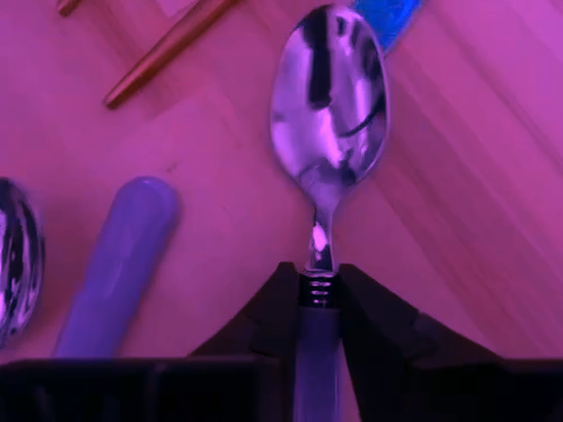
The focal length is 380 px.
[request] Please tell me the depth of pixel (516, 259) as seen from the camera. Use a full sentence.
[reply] The estimated depth of pixel (516, 259) from the camera is 10.7 cm.
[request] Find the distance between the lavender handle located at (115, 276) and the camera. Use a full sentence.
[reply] From the viewpoint of this photo, the lavender handle located at (115, 276) is 10.4 cm away.
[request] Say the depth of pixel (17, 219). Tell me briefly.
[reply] Pixel (17, 219) sits 9.3 cm from the camera.
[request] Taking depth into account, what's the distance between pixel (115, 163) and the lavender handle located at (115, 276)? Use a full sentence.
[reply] The distance from pixel (115, 163) to the lavender handle located at (115, 276) is 3.3 cm.
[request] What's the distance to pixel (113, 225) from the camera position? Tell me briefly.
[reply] Looking through the camera, pixel (113, 225) is about 10.6 cm away.
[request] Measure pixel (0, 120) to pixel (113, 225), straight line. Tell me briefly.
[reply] The distance of pixel (0, 120) from pixel (113, 225) is about 5.0 cm.
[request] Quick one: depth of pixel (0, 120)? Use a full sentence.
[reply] From where the picture was taken, pixel (0, 120) is about 11.5 cm away.
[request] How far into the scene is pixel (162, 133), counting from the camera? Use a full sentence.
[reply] Seen from the camera, pixel (162, 133) lies at a depth of 11.3 cm.
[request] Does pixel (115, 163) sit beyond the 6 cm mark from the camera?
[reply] Yes
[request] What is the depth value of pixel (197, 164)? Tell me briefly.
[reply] Judging by eye, pixel (197, 164) is 11.2 cm from the camera.
